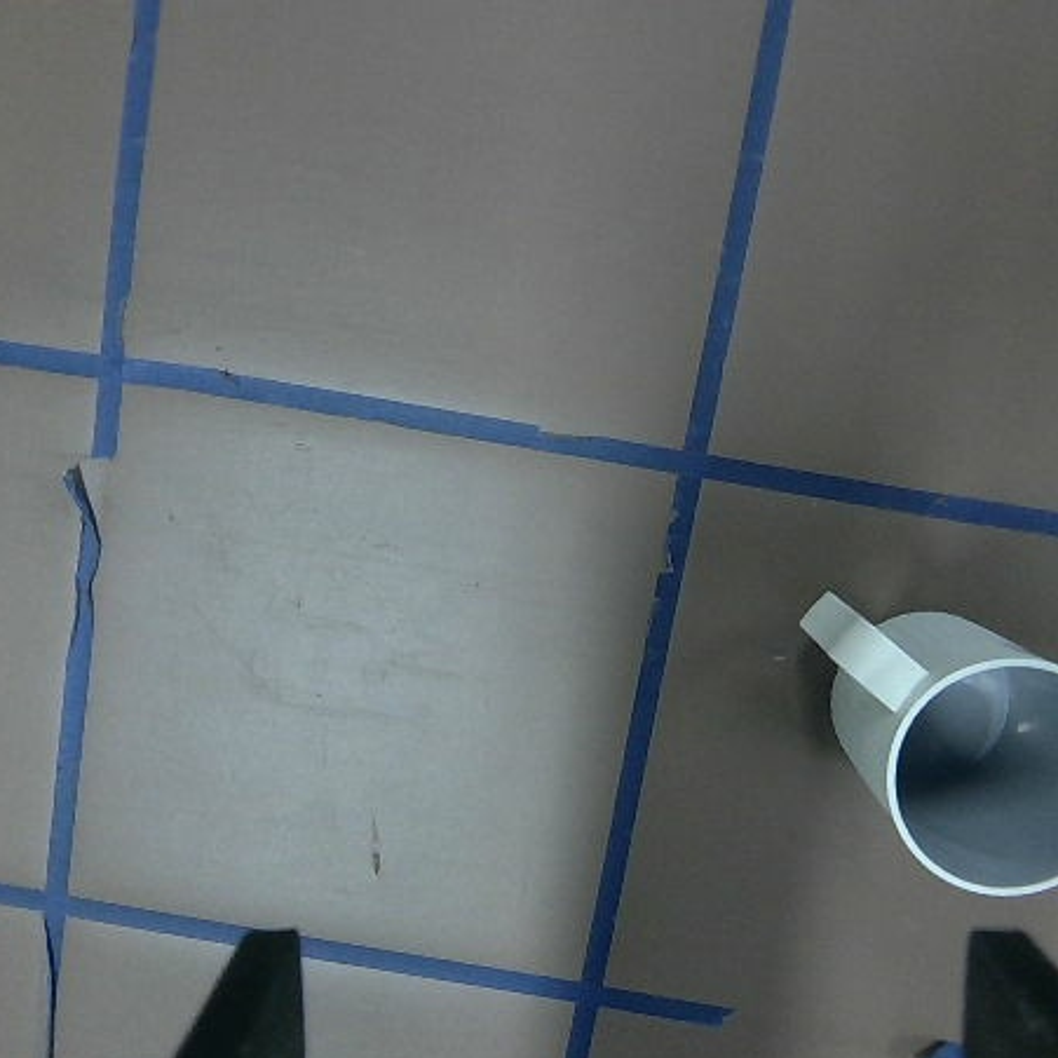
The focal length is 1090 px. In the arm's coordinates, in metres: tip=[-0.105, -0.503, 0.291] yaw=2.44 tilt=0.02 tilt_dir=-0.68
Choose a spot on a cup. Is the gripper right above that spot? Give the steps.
Cup: pixel (1002, 775)
Going straight down, the gripper lands at: (587, 623)
Offset right in the image ≈ 0.165 m
Offset up in the image ≈ -0.062 m
Image right, in the arm's axes = (cos(yaw), sin(yaw)) = (cos(2.44), sin(2.44)) = (-0.764, 0.645)
Image up, in the arm's axes = (-sin(yaw), cos(yaw)) = (-0.645, -0.764)
Move = offset right × image right + offset up × image up = 0.165 × (-0.764, 0.645) + (-0.062) × (-0.645, -0.764) = (-0.086, 0.154) m
Goal = tip + move = (-0.105, -0.503) + (-0.086, 0.154) = (-0.191, -0.349) m
Length of the move = √((-0.086)² + 0.154²) = 0.176 m
Lined up (within 0.02 m)? 0.176 ≥ 0.02, so no
